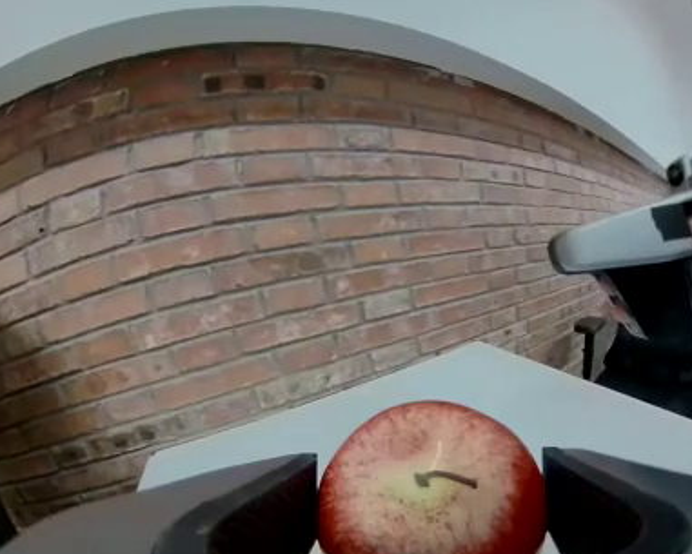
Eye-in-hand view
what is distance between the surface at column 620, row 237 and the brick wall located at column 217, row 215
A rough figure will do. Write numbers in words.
Fifty-two centimetres.
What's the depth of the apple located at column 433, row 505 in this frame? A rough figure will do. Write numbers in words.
Six centimetres.
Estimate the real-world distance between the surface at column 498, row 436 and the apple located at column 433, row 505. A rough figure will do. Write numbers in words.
Three centimetres.
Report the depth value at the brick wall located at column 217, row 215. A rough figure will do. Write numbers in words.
Forty-seven centimetres.
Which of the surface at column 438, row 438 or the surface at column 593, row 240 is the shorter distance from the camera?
The surface at column 438, row 438.
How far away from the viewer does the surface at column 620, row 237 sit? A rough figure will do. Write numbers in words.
Ten centimetres.
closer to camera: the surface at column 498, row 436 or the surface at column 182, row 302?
The surface at column 498, row 436.
